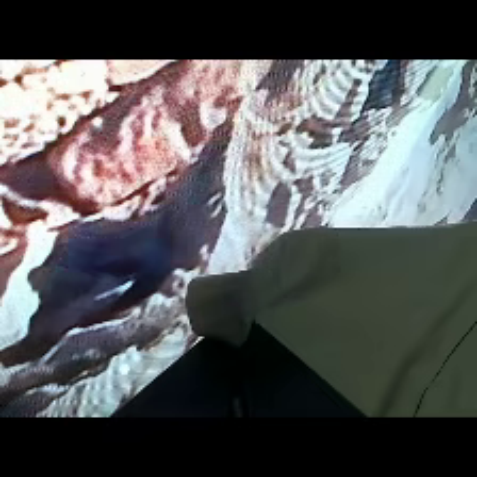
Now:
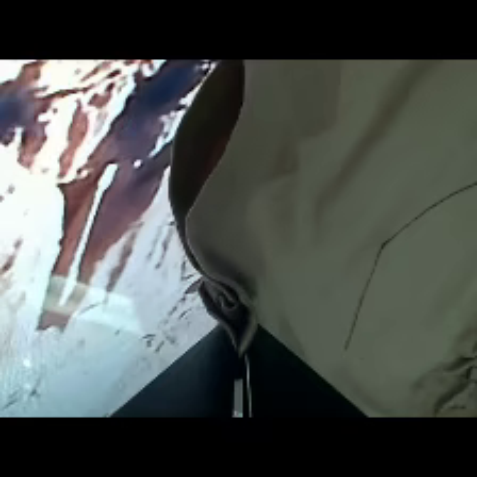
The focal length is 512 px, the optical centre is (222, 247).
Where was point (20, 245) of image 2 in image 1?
out of view
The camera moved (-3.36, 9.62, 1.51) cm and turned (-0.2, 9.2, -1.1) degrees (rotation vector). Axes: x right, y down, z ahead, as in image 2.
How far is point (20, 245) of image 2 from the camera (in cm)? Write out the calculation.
Match in image 1: out of view, so can't triangulate
Depth ≈ 16.2 cm
